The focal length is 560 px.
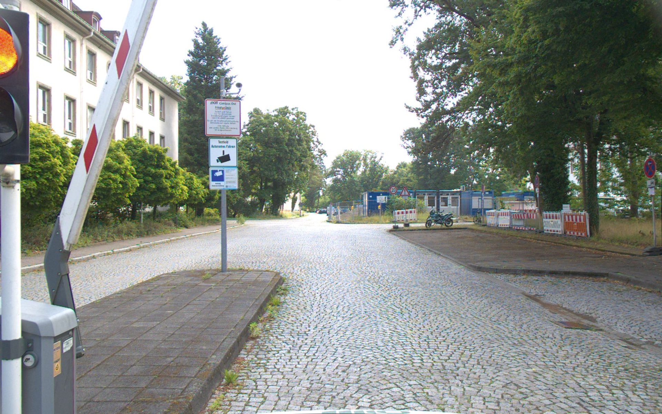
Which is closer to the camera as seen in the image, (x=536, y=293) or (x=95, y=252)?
(x=536, y=293)

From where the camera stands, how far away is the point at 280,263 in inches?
608

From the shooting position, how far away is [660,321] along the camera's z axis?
27.0ft

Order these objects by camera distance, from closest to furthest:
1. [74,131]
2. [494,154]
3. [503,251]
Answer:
[503,251]
[74,131]
[494,154]

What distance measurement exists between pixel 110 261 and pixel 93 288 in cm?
719

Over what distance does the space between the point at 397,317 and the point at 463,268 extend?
811 centimetres

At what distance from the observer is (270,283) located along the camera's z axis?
10.1 metres

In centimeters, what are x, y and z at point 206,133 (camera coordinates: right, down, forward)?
(-272, -140, 1170)

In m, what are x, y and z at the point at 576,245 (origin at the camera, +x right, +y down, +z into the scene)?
(9.29, 1.55, 21.56)

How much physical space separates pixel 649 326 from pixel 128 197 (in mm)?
26598

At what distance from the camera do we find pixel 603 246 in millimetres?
20121

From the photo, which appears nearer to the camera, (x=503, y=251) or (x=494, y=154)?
(x=503, y=251)

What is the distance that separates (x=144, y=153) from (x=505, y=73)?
66.8 ft

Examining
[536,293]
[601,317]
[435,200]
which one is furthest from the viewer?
[435,200]

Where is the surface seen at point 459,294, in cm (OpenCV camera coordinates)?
(234, 165, 1058)

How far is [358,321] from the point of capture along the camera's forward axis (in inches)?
311

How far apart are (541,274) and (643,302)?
165 inches

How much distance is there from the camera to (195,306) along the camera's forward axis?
25.5 feet

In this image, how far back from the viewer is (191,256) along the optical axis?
1808 cm

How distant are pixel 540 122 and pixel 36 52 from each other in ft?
85.5

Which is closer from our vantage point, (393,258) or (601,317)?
(601,317)

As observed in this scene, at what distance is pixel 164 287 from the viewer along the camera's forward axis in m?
9.51

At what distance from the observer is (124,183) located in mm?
25716
